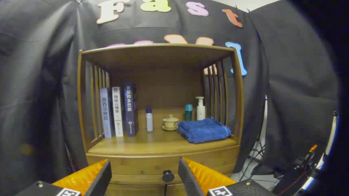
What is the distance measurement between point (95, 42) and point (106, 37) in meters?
0.09

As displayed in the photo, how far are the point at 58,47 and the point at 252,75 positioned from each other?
146.1 centimetres

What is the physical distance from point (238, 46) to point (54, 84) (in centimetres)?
141.1

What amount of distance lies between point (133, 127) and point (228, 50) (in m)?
0.56

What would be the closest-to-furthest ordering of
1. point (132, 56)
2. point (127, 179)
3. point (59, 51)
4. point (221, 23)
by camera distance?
point (127, 179) < point (132, 56) < point (59, 51) < point (221, 23)

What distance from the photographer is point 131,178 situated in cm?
36.7

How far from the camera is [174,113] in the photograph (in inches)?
29.70

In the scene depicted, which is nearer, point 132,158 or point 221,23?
point 132,158

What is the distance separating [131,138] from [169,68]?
0.46 metres

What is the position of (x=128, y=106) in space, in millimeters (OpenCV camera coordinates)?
(-205, 40, 568)

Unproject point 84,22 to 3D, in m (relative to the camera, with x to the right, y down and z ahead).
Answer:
(-0.633, -0.719, 0.708)

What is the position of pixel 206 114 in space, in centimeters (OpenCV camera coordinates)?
(18.2, 10.3, 75.2)

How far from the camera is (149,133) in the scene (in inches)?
24.55

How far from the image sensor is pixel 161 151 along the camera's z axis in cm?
41.6

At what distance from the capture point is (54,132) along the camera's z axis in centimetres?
58.3

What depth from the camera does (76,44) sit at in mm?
686

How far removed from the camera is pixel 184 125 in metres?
0.58

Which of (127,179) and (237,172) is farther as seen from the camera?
(237,172)

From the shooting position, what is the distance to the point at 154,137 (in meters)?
0.57

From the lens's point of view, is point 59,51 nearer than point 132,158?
No

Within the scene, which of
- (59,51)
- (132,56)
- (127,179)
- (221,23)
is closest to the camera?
(127,179)

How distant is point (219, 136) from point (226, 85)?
0.26 metres

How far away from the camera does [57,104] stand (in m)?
0.63
